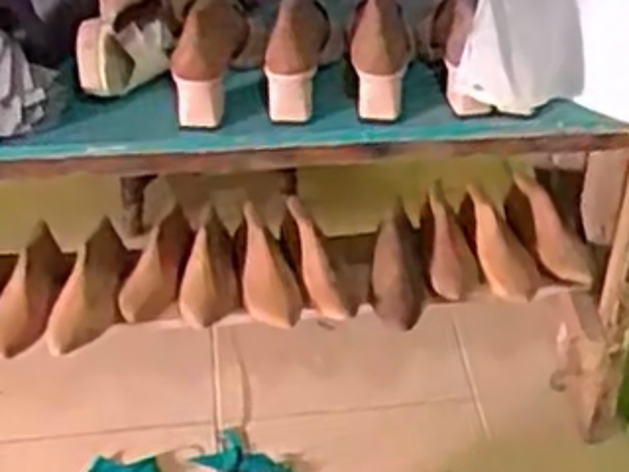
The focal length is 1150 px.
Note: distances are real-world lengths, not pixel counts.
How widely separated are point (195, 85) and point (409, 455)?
2.340 feet

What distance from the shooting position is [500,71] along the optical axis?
129.1 cm

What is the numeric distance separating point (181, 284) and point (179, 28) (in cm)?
46.9

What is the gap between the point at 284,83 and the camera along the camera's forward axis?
1284mm

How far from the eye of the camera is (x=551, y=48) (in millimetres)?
1353

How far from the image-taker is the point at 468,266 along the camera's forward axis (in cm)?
165.0

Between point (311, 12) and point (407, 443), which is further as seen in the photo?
point (407, 443)

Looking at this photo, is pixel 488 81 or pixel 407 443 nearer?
pixel 488 81

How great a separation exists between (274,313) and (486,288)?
1.018 ft

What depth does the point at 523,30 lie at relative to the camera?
1.343 meters

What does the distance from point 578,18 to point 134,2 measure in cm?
51.4

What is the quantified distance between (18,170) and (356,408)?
71.9cm

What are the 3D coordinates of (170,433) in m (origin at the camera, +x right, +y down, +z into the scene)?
(-0.221, 0.305, 1.821)

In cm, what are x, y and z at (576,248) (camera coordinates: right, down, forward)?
(41.2, 2.0, 177.7)

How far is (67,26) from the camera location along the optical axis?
4.501 feet

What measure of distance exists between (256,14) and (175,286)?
41.6cm

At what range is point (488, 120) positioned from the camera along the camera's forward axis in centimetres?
133.5

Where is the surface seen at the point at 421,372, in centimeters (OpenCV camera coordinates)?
(18.0, 22.8, 192.1)

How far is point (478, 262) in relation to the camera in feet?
5.413

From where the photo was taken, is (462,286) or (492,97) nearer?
(492,97)

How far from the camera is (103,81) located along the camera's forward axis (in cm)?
136.6
